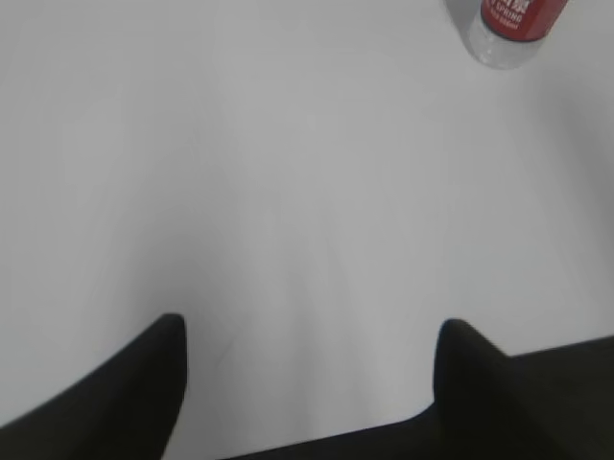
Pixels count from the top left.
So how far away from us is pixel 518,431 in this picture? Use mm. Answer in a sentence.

The z-distance from the camera to pixel 518,431 is 79 mm.

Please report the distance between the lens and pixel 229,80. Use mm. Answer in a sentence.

The z-distance from the camera to pixel 229,80 is 403 mm.

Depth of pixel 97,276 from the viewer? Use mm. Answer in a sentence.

In this image, the depth of pixel 97,276 is roughly 326 mm.

